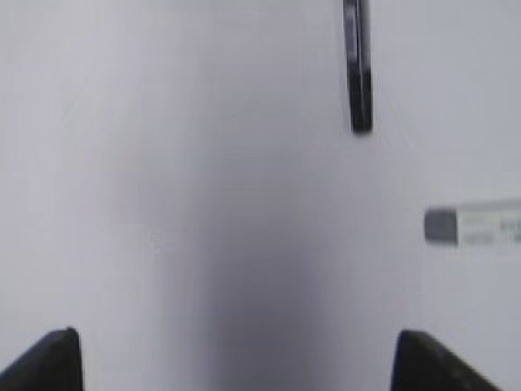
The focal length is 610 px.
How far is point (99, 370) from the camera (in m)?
0.272
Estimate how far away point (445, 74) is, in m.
0.257
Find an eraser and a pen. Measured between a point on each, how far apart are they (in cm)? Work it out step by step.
Eraser: at (502, 221), depth ≈ 25.9 cm
Pen: at (361, 31), depth ≈ 24.4 cm
Gap across the image ≈ 9.7 cm
Depth gap = 25.9 - 24.4 = 1.5 cm
Total distance = √(gap across the image² + depth gap²) = √(9.7² + 1.5²) = 9.8 cm
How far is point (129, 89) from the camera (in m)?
0.251
